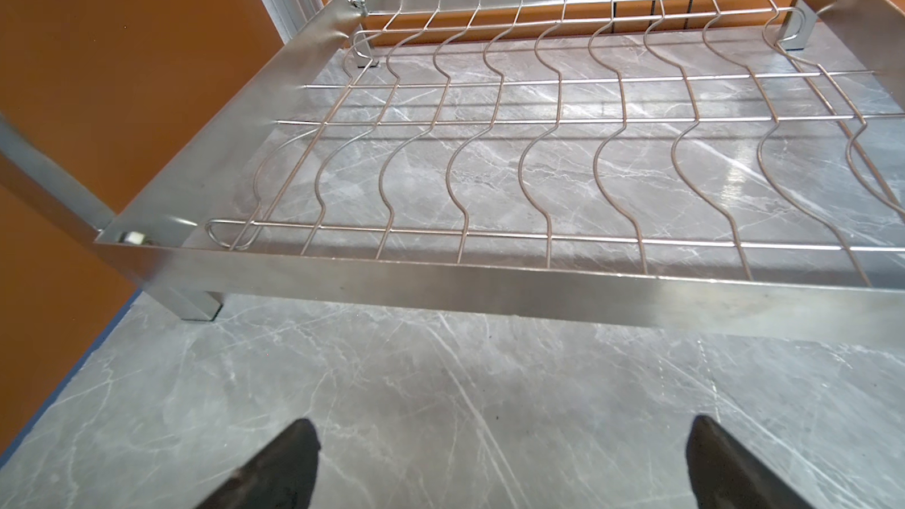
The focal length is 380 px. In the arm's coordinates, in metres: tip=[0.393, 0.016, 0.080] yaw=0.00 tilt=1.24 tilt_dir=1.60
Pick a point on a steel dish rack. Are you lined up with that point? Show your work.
Steel dish rack: pixel (582, 152)
Where the gripper would land if it went straight down: (520, 497)
Error right in the picture: about 0.048 m
Error up in the picture: about 0.181 m
Picture right, in the arm's axes = (cos(yaw), sin(yaw)) = (cos(0.00), sin(0.00)) = (1.000, 0.000)
Picture up, in the arm's axes = (-sin(yaw), cos(yaw)) = (0.000, 1.000)
Move = error right * picture right + error up * picture up = 0.048 * (1.000, 0.000) + 0.181 * (0.000, 1.000) = (0.048, 0.181) m
Target = tip + move = (0.393, 0.016) + (0.048, 0.181) = (0.441, 0.197) m
Distance to move = sqrt(0.048^2 + 0.181^2) = 0.187 m
Lined up (within 0.02 m)? 0.187 >= 0.02, so no
